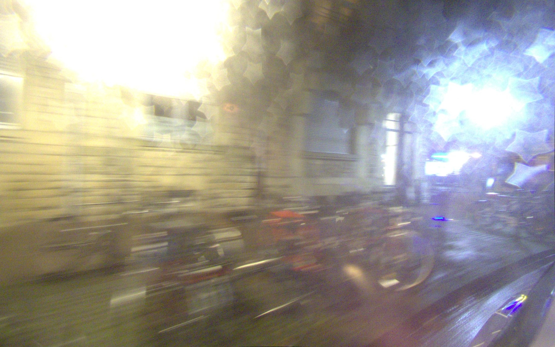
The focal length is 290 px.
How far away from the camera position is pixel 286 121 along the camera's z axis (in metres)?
8.60

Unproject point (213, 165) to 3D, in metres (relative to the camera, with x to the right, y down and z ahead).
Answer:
(-1.51, -0.12, 7.22)

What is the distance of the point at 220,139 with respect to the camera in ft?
24.2

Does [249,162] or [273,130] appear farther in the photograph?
[273,130]

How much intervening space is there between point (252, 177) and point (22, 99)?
5.01m

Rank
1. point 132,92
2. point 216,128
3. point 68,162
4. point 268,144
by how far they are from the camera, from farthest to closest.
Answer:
point 268,144
point 216,128
point 132,92
point 68,162

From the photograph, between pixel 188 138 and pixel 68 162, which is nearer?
pixel 68 162

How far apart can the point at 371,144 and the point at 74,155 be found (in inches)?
344

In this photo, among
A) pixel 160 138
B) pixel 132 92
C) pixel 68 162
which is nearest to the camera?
pixel 68 162

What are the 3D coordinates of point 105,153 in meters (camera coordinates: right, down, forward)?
(-3.38, -0.32, 5.77)

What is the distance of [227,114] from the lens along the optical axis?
7.48m

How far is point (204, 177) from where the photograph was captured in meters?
7.13

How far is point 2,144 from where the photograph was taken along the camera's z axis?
489 cm

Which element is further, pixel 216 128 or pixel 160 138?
pixel 216 128

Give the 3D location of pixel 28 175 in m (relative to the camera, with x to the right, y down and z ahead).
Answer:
(-4.39, 0.09, 5.14)

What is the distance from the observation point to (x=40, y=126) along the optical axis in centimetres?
531

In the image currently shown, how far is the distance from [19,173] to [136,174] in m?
1.88

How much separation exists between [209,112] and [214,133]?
0.73 metres

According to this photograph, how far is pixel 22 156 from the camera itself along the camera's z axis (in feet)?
16.6

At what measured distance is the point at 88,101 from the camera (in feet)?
18.5

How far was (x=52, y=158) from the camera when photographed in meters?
5.38

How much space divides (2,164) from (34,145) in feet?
1.78

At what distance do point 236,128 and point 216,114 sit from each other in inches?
24.6
